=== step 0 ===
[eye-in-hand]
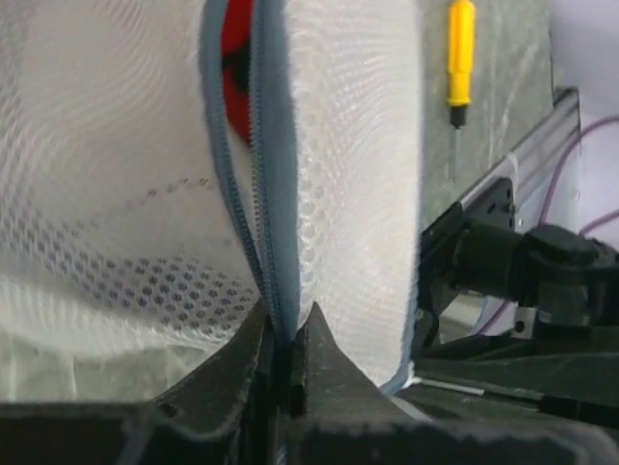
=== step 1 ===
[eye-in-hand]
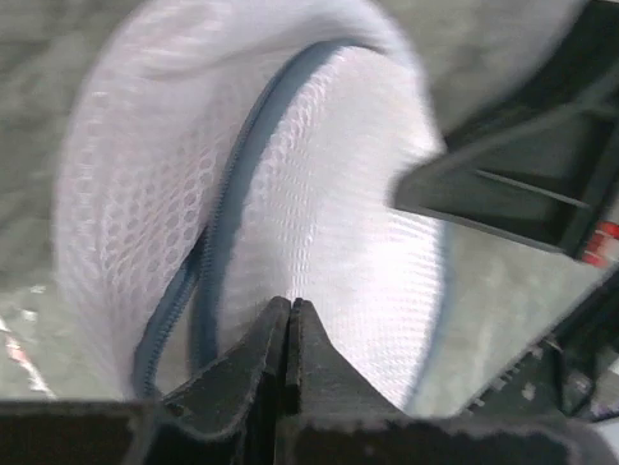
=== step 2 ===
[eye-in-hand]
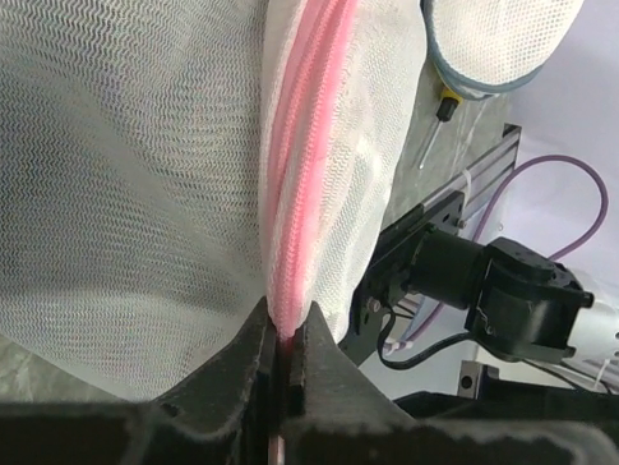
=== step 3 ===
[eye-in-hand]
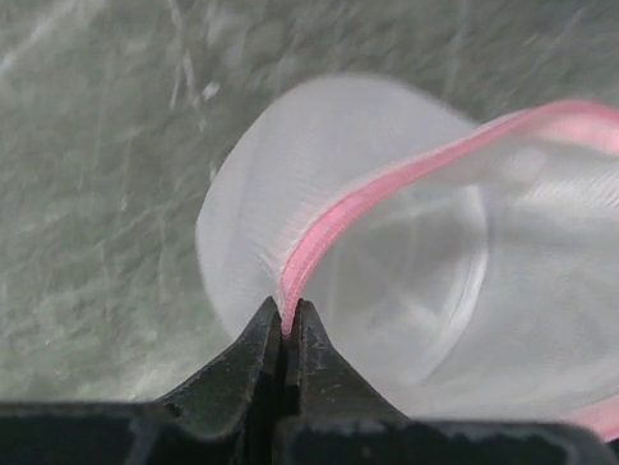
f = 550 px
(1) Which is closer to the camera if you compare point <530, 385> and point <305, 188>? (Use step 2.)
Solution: Point <305, 188>
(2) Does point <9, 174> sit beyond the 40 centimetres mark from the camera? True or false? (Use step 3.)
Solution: False
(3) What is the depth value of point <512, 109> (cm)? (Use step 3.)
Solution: 34.4 centimetres
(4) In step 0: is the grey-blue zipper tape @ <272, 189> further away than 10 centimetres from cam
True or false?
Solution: True
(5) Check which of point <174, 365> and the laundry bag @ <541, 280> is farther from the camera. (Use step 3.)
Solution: Point <174, 365>
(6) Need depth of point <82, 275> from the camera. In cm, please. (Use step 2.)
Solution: 14.1 centimetres
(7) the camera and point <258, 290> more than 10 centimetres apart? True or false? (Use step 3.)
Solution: True
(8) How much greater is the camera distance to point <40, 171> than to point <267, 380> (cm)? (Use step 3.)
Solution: 18.8 centimetres
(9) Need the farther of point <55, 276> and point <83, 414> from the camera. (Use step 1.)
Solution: Point <55, 276>
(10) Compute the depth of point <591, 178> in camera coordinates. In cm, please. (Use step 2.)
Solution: 67.3 centimetres
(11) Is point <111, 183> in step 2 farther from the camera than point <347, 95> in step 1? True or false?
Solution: False
